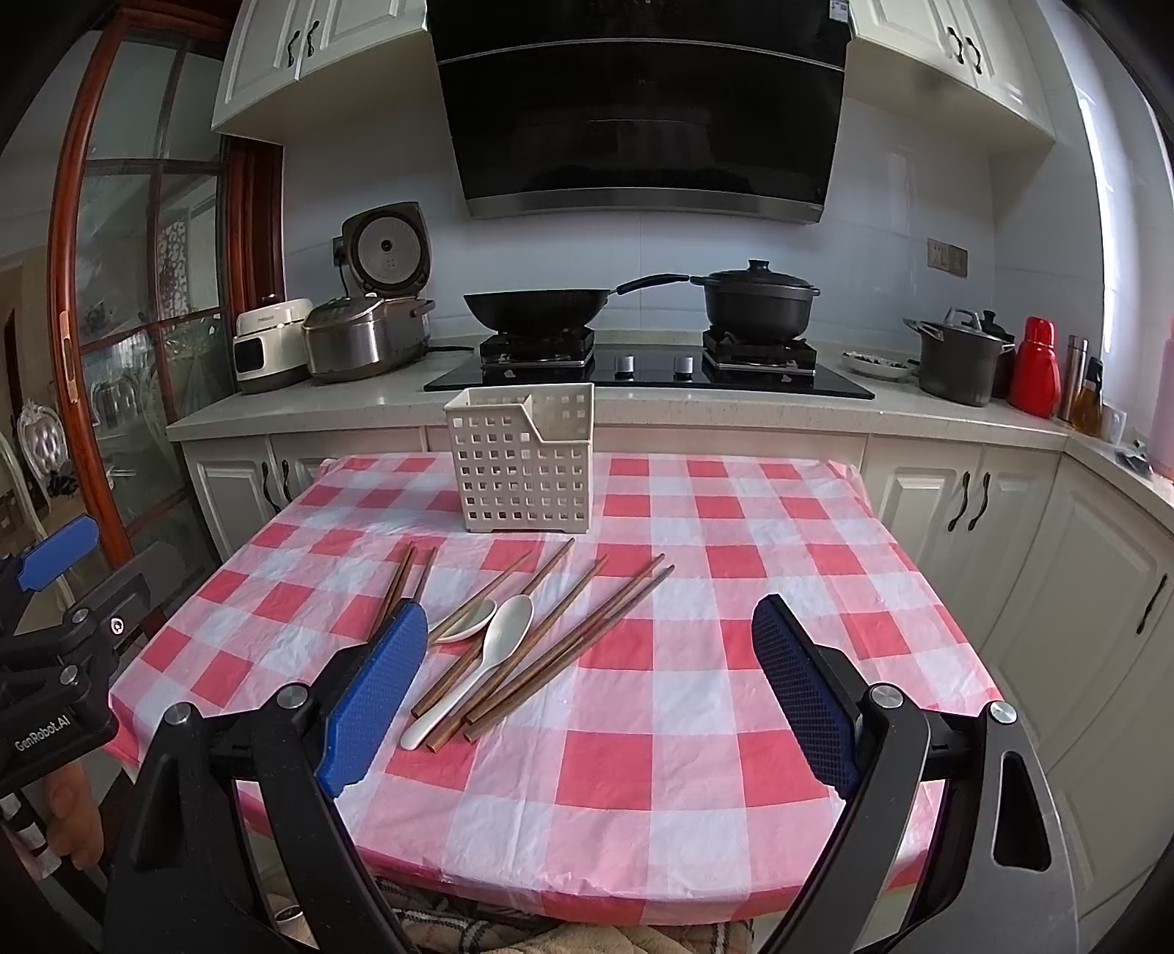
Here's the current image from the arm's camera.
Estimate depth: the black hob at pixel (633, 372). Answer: 77.6 cm
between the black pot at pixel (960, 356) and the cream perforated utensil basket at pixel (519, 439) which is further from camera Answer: the black pot
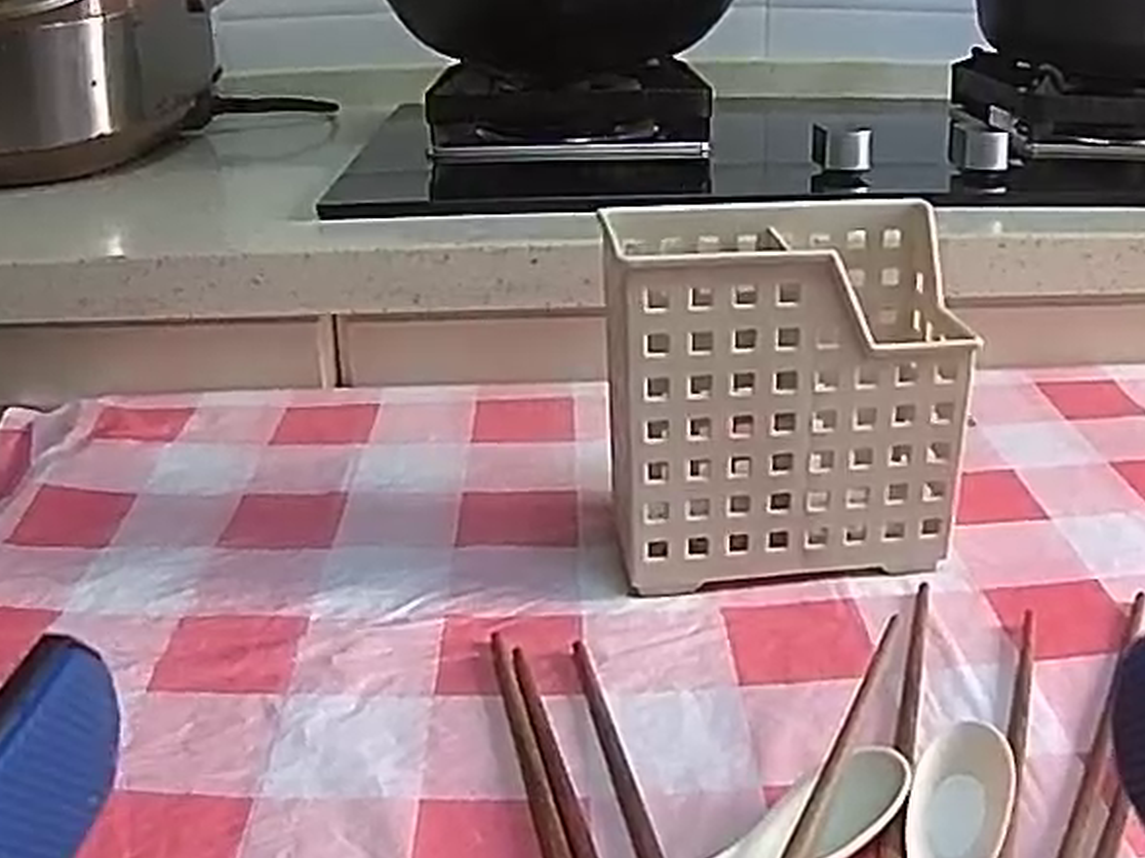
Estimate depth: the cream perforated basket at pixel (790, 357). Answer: 47.0 cm
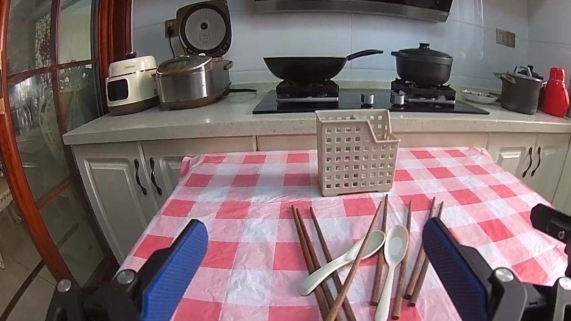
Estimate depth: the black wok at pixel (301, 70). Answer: 84.3 cm
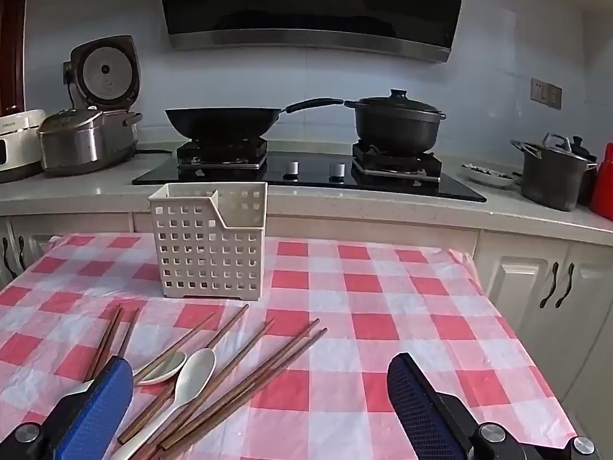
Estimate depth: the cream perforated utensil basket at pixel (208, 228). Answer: 44.8 cm
